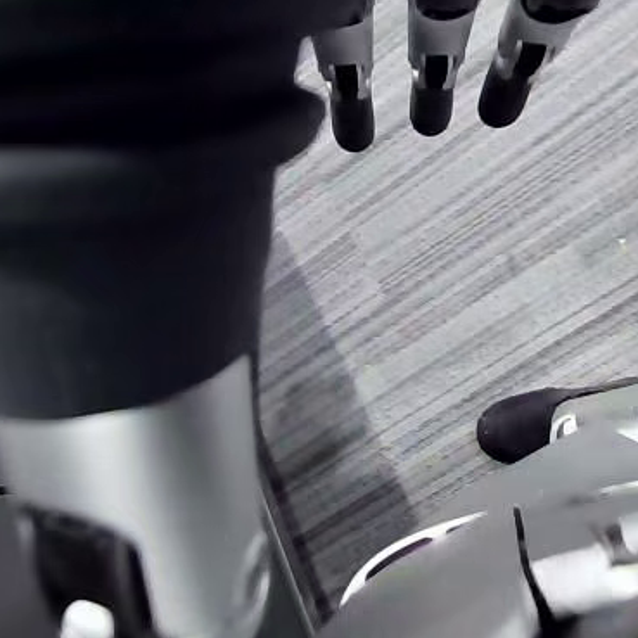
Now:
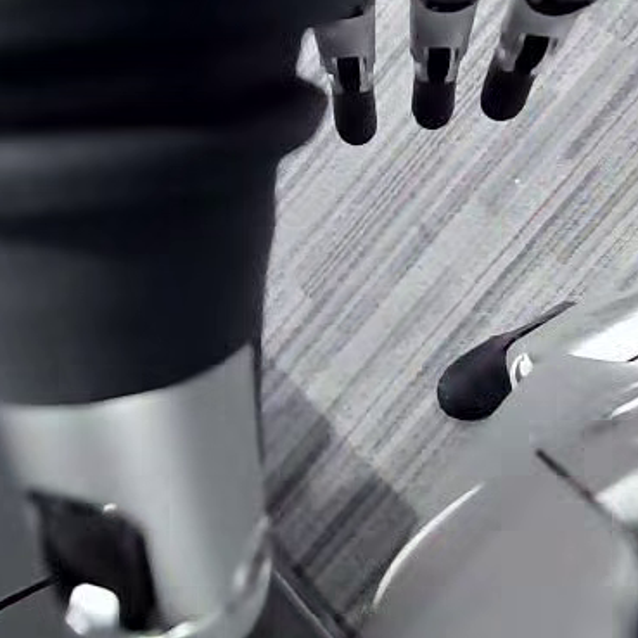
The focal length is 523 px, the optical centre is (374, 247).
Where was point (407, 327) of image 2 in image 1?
[466, 351]
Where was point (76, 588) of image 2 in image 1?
moved
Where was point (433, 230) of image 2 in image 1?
[520, 265]
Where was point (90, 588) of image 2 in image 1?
moved
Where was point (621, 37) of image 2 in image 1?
out of view
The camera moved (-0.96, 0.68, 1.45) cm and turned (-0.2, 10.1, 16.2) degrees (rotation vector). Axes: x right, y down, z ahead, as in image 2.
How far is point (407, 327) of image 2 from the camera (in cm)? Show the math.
Same point in image 1: (466, 351)
Lens distortion: small
Without the rotation = (466, 351) rotated by (0.2, -10.1, -16.2) degrees = (399, 331)
Parallax in x = 399 - 407 = -8 px, too small to triangulate
Depth ~ 65.4 cm
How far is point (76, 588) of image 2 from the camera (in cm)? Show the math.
Same point in image 1: it moved, so can't triangulate
Depth ~ 9.0 cm
